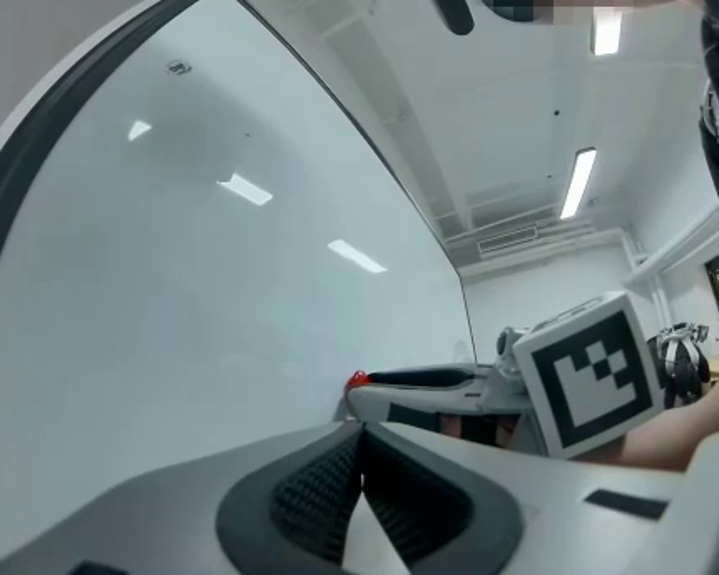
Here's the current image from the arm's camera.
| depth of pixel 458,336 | 77.0 cm |
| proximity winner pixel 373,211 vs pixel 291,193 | Pixel 291,193 |
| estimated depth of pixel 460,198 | 321.6 cm |
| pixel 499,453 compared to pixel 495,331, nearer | Pixel 499,453 |
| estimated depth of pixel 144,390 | 8.4 cm |
